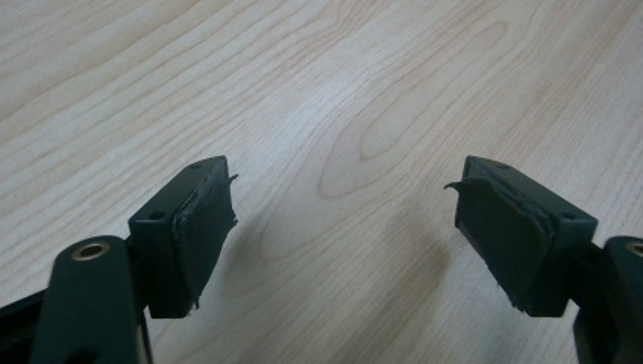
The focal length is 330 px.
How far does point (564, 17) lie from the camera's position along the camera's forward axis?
0.547 ft

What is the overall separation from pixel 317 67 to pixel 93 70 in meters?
0.099

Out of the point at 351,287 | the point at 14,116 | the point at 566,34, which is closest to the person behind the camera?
the point at 351,287

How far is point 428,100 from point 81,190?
143mm

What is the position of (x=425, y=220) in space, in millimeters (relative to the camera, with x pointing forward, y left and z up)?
(122, -38, -14)

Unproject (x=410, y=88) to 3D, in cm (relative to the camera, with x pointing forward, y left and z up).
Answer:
(14.5, -3.9, 4.1)

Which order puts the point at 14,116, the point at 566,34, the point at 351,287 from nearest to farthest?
1. the point at 351,287
2. the point at 14,116
3. the point at 566,34

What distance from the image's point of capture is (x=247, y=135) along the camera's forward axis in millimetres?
132

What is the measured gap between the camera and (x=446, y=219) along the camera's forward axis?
12.3 cm

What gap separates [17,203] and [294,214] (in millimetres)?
101

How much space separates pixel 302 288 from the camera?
4.36 inches

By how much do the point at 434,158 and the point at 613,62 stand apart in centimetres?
10.6

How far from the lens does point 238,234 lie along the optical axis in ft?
0.385

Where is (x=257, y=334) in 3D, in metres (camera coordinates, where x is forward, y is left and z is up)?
(0.106, 0.021, -0.049)

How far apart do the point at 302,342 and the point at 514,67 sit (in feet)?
0.490

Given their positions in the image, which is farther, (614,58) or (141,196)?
(614,58)

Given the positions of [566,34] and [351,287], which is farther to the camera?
[566,34]

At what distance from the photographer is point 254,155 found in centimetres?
12.9

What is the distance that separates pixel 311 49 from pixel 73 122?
0.344 feet

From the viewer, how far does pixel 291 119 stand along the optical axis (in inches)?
5.37

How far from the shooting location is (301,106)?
0.139 meters

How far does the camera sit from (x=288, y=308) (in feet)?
0.357
